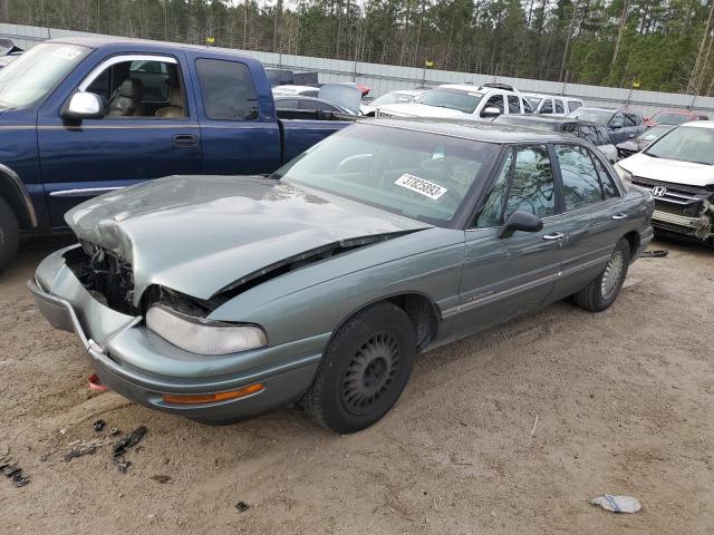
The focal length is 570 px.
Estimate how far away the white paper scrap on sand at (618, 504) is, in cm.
289.6
